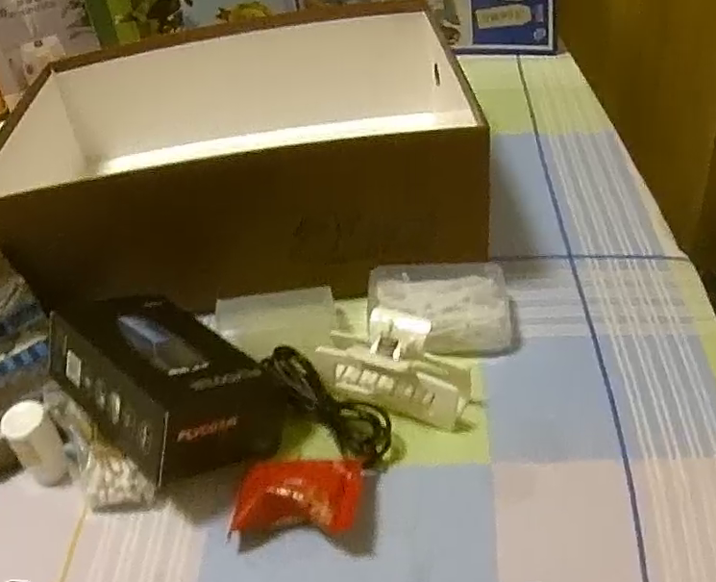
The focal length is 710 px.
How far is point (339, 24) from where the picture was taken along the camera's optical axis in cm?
59.2

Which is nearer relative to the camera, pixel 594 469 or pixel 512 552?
pixel 512 552

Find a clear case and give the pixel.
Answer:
(443,305)

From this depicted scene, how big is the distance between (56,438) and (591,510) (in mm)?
293

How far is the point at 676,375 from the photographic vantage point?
1.328 feet

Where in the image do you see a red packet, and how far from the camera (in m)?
[298, 497], 0.328 m

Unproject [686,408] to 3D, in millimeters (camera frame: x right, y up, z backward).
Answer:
(193, -61, -386)

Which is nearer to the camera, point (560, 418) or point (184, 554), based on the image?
point (184, 554)

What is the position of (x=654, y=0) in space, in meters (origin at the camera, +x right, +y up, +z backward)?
(0.375, 0.376, -0.803)

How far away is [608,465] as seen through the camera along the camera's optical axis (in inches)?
14.22

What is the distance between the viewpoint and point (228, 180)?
0.414m

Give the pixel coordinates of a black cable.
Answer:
(332, 408)

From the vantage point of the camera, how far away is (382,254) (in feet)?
1.495

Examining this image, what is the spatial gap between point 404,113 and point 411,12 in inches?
3.93

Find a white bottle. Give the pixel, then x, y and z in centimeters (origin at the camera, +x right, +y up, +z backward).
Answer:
(35, 439), at (-17.5, -7.7, -35.7)

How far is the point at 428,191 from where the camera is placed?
16.87 inches

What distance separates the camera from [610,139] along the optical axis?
61.2 cm

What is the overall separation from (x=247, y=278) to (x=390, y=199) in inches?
4.23

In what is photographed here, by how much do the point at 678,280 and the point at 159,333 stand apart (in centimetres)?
34.5

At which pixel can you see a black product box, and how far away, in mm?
(160,384), 340 mm

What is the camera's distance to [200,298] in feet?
1.553

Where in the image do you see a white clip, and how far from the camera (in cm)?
(396, 367), 38.2 cm

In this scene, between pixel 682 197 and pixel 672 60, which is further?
pixel 682 197
